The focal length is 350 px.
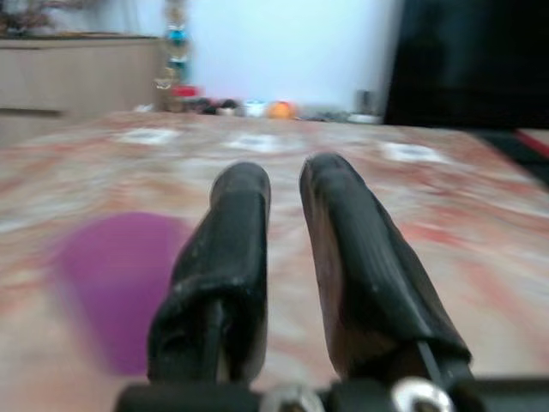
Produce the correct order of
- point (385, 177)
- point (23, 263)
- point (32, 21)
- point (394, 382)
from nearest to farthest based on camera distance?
point (394, 382) < point (23, 263) < point (385, 177) < point (32, 21)

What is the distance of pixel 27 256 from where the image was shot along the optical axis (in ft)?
1.028

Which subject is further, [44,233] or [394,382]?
[44,233]

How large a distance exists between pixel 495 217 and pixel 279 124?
51.1 centimetres

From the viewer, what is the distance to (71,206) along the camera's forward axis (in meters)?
0.403

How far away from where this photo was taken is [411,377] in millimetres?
64

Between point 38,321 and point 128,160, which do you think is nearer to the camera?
point 38,321

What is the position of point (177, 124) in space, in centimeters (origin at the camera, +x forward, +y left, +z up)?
(78.9, 22.3, 18.5)

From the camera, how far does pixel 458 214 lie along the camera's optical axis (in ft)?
1.277

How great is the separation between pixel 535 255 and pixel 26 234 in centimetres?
49.7

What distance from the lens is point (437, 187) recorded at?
0.455m

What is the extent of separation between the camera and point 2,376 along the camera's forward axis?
202mm

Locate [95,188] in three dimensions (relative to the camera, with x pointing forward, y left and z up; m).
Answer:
(0.448, 0.234, 0.022)

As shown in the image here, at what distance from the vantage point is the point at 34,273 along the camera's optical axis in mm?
292

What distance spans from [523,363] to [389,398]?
21.6 cm

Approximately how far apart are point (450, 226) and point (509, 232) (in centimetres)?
5.8

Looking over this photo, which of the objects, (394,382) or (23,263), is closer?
(394,382)

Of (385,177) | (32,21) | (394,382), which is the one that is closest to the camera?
(394,382)

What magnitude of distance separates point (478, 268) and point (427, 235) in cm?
5.7

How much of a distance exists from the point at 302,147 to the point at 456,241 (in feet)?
1.100

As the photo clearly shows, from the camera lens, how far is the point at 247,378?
0.258 ft

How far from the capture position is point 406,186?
1.495 ft

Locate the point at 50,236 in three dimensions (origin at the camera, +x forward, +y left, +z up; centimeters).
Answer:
(34.4, 22.5, -3.1)
